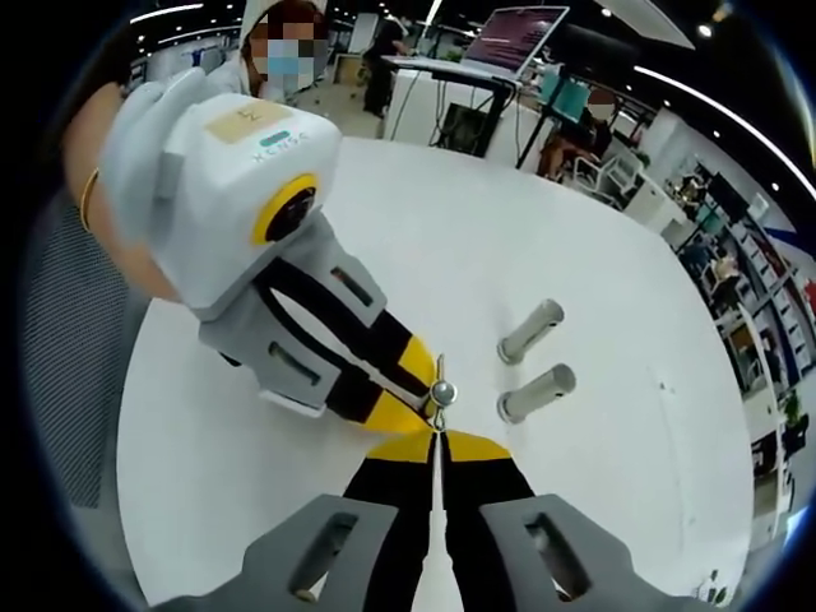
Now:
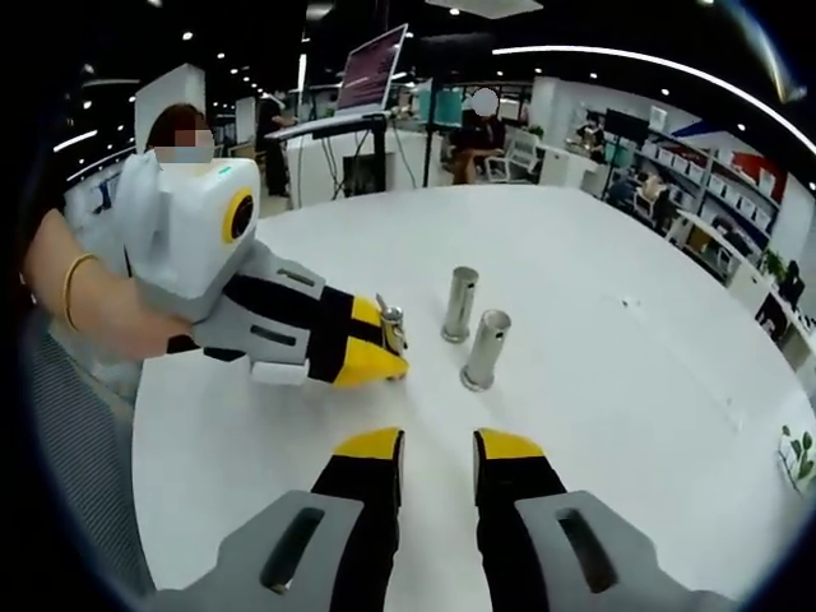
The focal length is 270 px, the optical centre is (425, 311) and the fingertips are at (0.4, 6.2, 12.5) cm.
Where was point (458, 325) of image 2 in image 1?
[519, 349]
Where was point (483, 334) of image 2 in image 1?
[545, 386]
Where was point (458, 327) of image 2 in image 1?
[518, 350]
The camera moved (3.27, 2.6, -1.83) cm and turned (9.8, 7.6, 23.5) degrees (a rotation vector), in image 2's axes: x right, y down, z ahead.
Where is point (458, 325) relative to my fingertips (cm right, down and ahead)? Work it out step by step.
In image 1: (519, 349)
Lens distortion: too large to triangulate
Depth by eye: about 22.3 cm
Right of the camera = (x - centre x) * depth / focal length = (458 - 425) * 22.3 / 270 = 2.7 cm
Down from the camera = (y - centre y) * depth / focal length = (325 - 311) * 22.3 / 270 = 1.2 cm
Offset = (right, down, depth) - fingertips = (2.7, 1.2, 22.3) - (0.4, 6.2, 12.5) = (2.3, -5.0, 9.8) cm
Would closing now pinch that exact spot? no
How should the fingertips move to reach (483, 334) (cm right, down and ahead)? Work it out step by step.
In image 1: (545, 386)
Lens distortion: too large to triangulate
Depth by eye: about 16.7 cm
Right of the camera = (x - centre x) * depth / focal length = (483 - 425) * 16.7 / 270 = 3.6 cm
Down from the camera = (y - centre y) * depth / focal length = (334 - 311) * 16.7 / 270 = 1.4 cm
Offset = (right, down, depth) - fingertips = (3.6, 1.4, 16.7) - (0.4, 6.2, 12.5) = (3.2, -4.8, 4.2) cm
Would closing now pinch that exact spot? no
